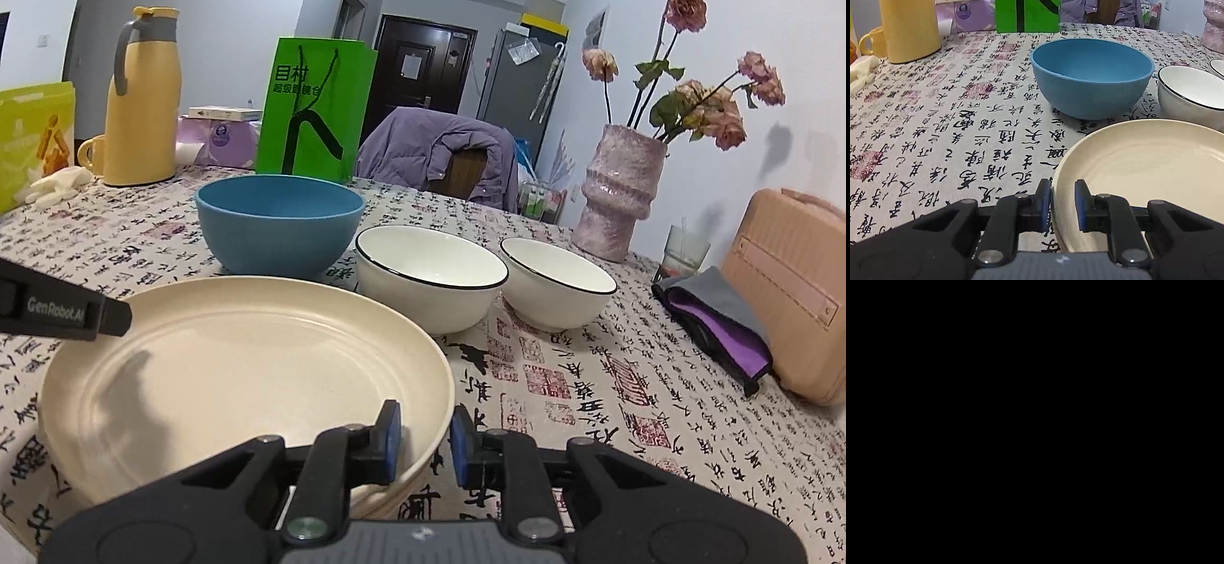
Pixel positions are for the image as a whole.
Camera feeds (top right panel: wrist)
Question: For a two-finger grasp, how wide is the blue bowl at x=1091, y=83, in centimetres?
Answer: The blue bowl at x=1091, y=83: about 13 centimetres.

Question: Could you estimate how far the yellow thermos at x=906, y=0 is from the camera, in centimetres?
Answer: I'd say 40 centimetres.

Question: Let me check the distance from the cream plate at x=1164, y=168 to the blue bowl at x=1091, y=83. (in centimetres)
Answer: The distance is about 11 centimetres.

